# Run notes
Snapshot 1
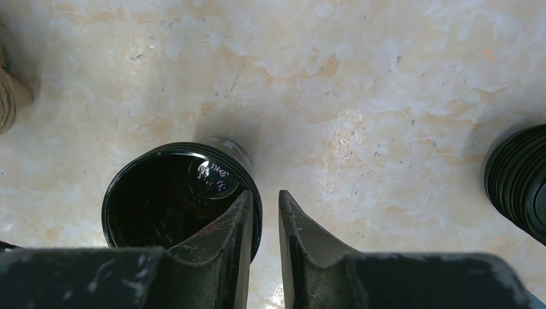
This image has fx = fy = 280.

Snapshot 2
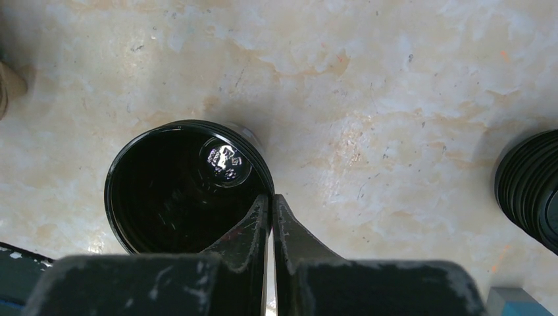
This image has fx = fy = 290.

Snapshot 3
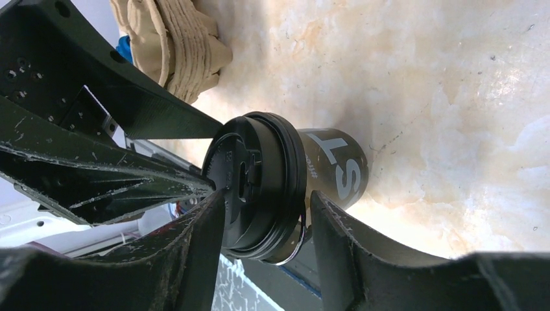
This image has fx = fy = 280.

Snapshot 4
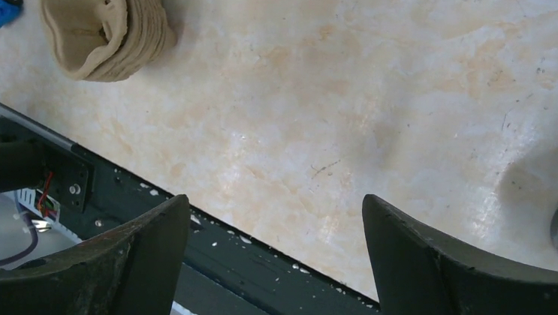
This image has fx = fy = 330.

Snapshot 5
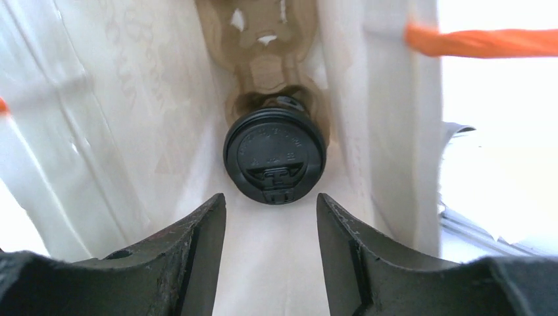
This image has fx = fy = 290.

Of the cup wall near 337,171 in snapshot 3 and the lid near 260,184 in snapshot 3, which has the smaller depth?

The lid

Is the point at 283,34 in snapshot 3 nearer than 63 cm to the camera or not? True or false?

True

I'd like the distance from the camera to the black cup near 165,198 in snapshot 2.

Approximately 18.9 cm

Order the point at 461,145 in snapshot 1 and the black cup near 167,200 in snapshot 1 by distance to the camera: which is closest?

The black cup near 167,200 in snapshot 1

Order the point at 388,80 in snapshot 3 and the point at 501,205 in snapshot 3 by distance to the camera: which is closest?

The point at 501,205 in snapshot 3

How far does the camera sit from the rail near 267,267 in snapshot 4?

Approximately 33.1 cm

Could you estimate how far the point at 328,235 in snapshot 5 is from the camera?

Approximately 11.5 cm

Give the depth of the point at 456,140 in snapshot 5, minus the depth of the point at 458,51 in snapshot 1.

11.4 cm

